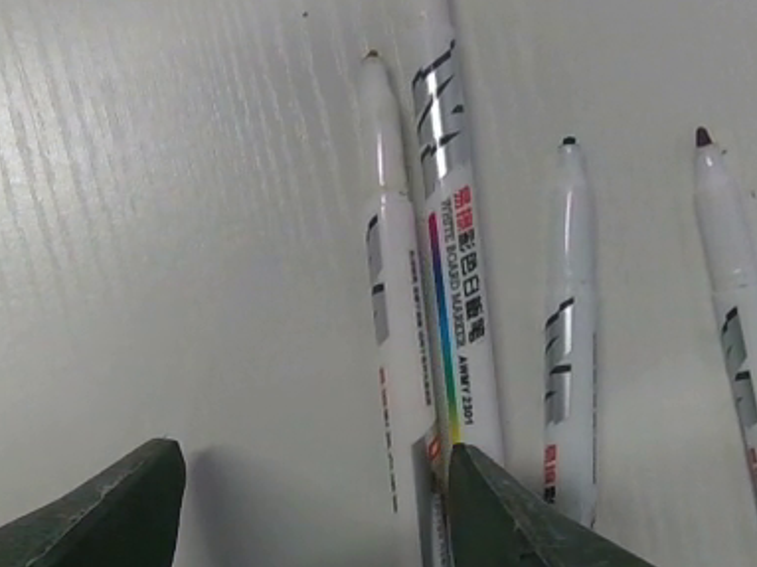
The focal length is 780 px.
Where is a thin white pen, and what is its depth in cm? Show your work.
Position in the image: (572, 261)
Edges: (544, 331), (595, 331)
Size in pixels = 595 - 544 = 51 px
Actual size ≈ 1.0 cm
Depth = focal length * actual size / size in pixels = 780 * 1.0 / 51 = 15.3 cm
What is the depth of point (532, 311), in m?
0.159
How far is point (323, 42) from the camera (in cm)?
15.4
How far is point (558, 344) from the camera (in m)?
0.155
